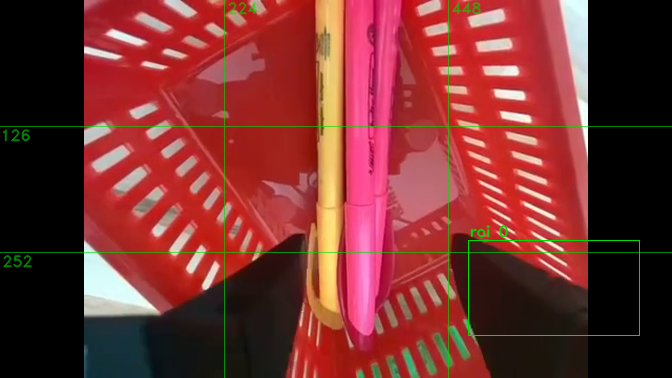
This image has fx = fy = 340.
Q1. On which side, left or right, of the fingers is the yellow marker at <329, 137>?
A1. Left.

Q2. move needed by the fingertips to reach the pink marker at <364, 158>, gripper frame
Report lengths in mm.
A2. Left 5 mm, up 26 mm and forward 21 mm.

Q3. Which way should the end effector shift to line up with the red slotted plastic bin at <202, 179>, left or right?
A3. Left.

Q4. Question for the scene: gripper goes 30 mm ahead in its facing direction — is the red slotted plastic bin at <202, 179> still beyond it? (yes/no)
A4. No.

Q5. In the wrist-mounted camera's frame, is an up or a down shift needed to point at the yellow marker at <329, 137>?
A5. Up.

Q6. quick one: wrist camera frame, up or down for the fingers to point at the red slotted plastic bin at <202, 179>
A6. Up.

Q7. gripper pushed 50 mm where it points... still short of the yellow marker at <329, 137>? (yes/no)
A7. No.

